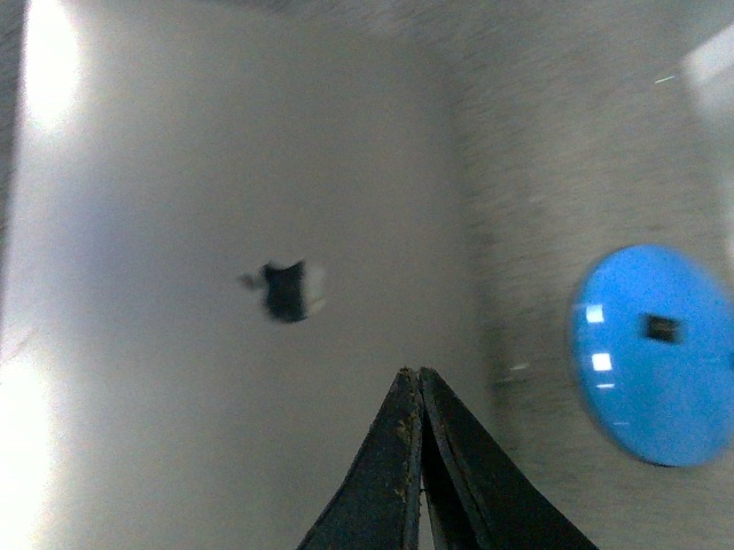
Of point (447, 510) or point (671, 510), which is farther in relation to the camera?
point (671, 510)

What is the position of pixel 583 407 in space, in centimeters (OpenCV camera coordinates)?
(13.4, 7.9, 28.2)

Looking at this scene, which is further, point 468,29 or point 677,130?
point 677,130

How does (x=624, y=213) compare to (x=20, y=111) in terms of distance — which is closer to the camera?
(x=20, y=111)

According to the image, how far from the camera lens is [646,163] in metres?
0.348

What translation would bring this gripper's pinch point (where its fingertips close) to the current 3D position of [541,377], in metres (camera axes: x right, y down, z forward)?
(0.099, 0.037, 0.178)

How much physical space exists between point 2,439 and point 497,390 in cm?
23.5

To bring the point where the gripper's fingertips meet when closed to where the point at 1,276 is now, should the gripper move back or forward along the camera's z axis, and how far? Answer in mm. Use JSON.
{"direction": "forward", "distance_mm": 85}

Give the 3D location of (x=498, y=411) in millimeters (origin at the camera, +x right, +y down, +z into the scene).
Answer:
(76, 76, 264)

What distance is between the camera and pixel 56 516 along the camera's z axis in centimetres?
17.3

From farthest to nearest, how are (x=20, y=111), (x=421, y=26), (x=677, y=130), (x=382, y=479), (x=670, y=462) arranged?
1. (x=677, y=130)
2. (x=421, y=26)
3. (x=670, y=462)
4. (x=20, y=111)
5. (x=382, y=479)

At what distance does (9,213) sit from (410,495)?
0.695 ft

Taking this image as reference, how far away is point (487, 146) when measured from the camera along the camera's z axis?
1.010 ft

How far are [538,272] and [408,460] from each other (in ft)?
0.829

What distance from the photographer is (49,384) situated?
18.2cm

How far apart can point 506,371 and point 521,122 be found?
0.575 feet

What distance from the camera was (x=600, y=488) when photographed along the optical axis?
0.918 ft

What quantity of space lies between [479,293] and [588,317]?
0.069 metres

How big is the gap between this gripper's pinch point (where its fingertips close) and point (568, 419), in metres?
0.220

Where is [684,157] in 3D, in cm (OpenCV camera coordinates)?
(25.0, -9.7, 35.7)

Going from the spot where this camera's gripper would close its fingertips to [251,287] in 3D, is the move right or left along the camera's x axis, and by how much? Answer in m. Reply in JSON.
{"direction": "left", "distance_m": 0.063}

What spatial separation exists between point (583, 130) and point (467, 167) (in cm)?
10.6

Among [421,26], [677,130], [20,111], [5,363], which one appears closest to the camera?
[5,363]

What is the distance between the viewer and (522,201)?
0.307m

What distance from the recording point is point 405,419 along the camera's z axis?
7.9 cm

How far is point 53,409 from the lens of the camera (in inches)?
7.10

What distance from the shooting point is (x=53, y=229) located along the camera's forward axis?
7.71 inches
